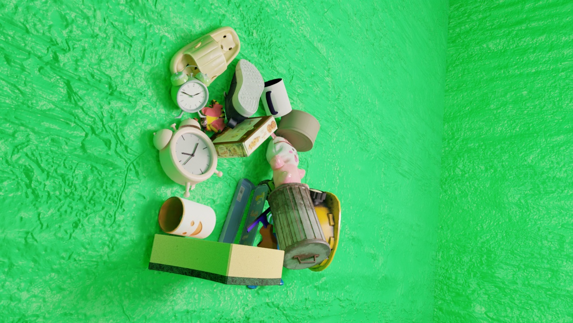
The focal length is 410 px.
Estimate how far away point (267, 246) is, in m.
1.179
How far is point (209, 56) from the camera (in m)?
0.995
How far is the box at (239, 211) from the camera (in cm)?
112.1
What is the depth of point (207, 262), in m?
0.871
